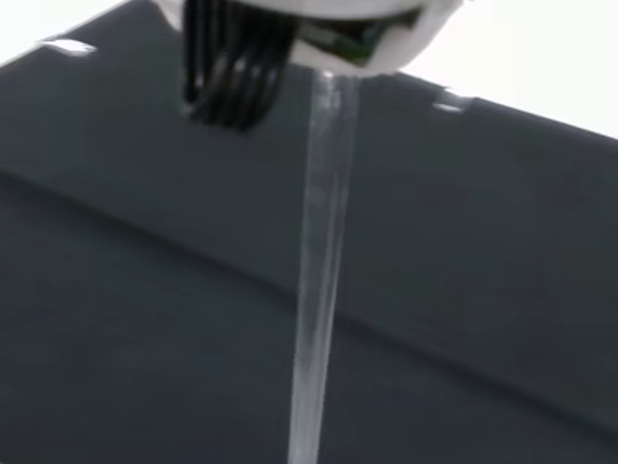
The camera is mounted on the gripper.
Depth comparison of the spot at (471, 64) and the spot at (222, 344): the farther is the spot at (471, 64).
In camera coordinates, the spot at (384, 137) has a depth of 752 millimeters.
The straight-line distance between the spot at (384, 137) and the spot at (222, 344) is 280 millimeters.
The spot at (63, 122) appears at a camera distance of 713 millimeters.
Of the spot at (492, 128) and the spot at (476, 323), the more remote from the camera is the spot at (492, 128).
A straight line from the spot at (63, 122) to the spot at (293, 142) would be 183 millimeters long.
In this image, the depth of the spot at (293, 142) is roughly 729 millimeters.
